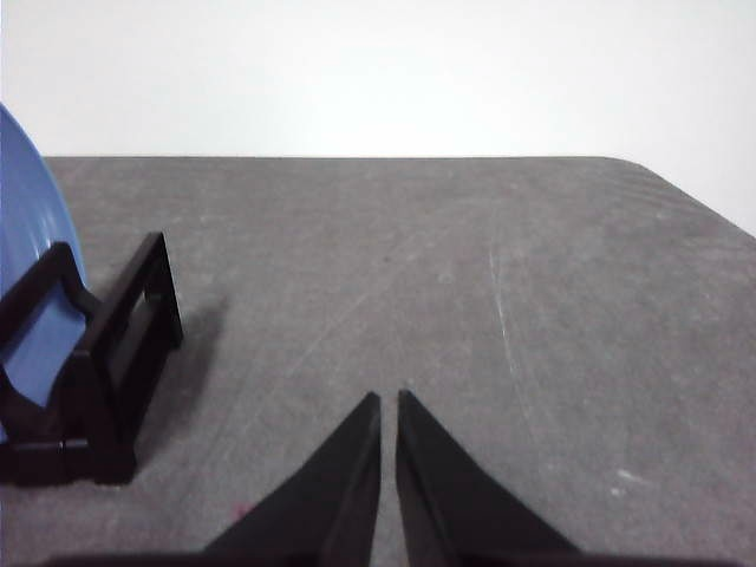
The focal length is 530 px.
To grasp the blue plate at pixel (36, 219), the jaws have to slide left.
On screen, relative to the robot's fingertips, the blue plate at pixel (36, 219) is higher.
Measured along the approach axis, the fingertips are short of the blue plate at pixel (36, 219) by 22 cm.
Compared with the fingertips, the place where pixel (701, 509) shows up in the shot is lower.
